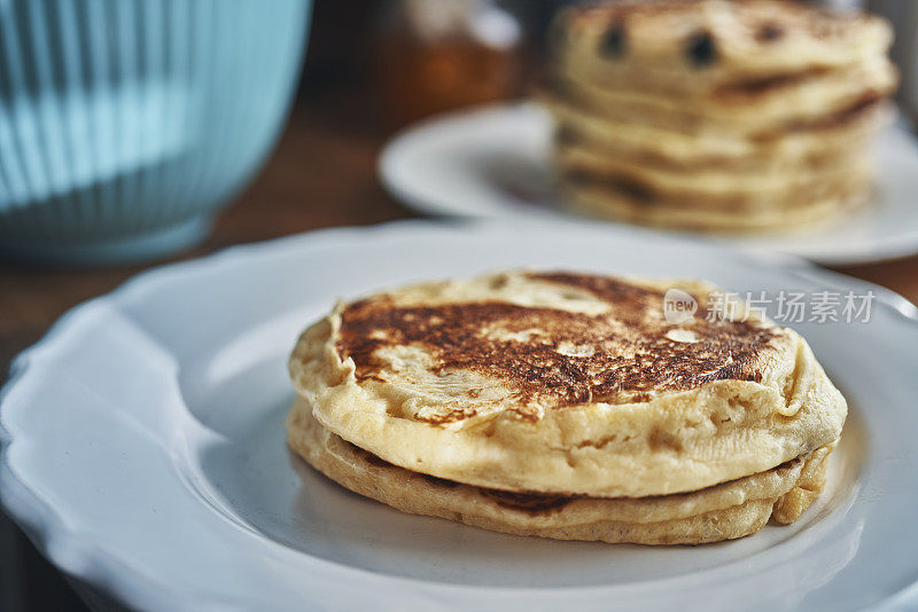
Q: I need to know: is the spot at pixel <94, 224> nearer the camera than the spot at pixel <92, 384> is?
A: no
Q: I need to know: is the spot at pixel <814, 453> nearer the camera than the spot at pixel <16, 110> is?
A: yes
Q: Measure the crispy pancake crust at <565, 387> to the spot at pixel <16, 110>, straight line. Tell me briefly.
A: Straight line: 0.178m.
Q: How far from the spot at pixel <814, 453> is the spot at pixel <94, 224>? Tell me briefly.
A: 0.221m or so.
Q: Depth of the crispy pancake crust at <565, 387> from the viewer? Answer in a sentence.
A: That's 0.306m.
